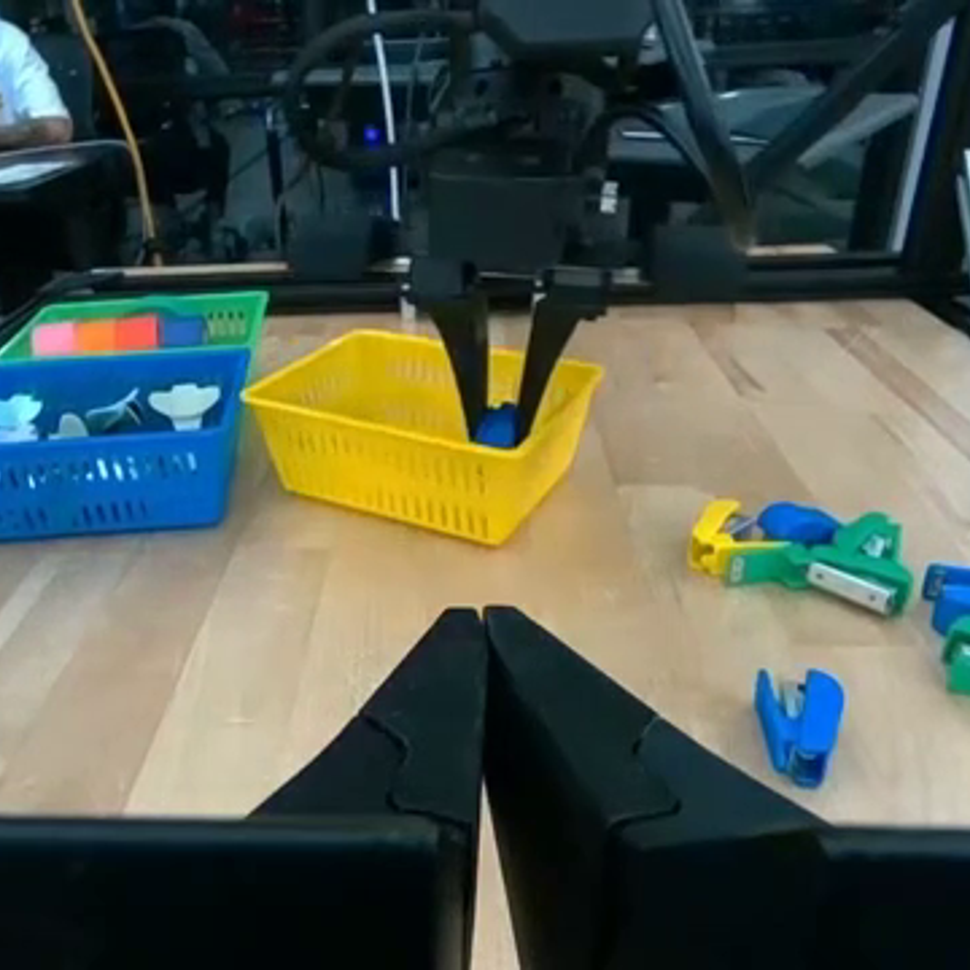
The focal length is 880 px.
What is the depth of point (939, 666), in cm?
31.4
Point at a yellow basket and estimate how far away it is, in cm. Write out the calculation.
Pixel: (370, 429)
Edge pixels: (257, 411), (571, 459)
Size in the image = sqrt((571 - 257)^2 + (459 - 411)^2) = 318 px
True size ≈ 15.6 cm
Distance = focal length * true size / size in the image = 880 * 15.6 / 318 = 43.2 cm
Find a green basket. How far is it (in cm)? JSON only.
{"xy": [233, 311], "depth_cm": 58.6}
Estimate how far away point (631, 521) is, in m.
0.413
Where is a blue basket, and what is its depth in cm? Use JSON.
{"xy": [136, 480], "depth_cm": 40.9}
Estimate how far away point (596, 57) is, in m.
0.302
